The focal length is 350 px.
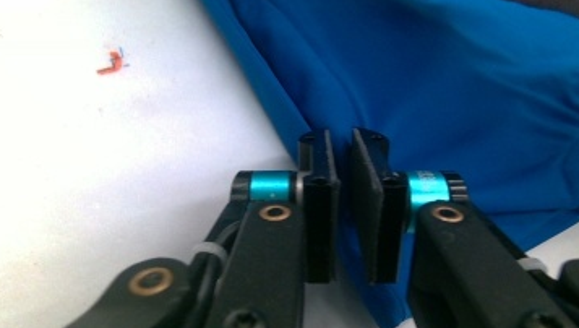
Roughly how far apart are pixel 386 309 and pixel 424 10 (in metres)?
0.142

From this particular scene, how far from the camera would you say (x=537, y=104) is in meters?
0.161

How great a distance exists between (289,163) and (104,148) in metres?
0.056

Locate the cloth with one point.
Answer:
[453,65]

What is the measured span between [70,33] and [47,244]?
7.8 centimetres

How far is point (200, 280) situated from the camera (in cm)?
6.1

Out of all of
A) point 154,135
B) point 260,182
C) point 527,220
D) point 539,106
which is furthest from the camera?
point 539,106

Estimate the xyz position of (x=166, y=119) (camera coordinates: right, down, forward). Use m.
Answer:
(-0.040, -0.015, 0.118)

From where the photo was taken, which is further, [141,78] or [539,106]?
[539,106]

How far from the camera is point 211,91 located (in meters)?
0.129

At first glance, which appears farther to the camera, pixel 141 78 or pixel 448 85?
pixel 448 85

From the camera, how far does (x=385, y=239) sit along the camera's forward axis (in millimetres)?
80

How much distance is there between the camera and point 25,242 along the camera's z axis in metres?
0.092

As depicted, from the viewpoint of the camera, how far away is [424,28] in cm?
16.6

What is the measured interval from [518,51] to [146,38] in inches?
7.14

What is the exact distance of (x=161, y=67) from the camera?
129 mm

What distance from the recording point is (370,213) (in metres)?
0.083

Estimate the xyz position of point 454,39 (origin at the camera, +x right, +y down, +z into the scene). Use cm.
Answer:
(8.2, -6.2, 16.8)
